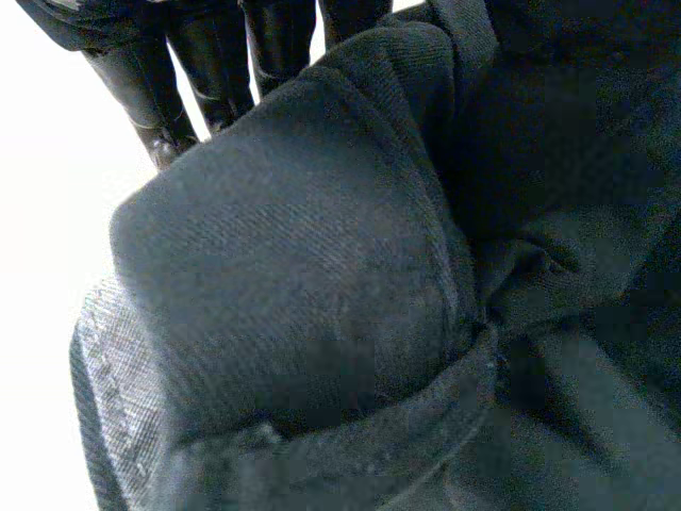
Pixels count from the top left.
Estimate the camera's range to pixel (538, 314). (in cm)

7.4

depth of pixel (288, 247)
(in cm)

6.8

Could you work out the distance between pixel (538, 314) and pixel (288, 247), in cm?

4.6

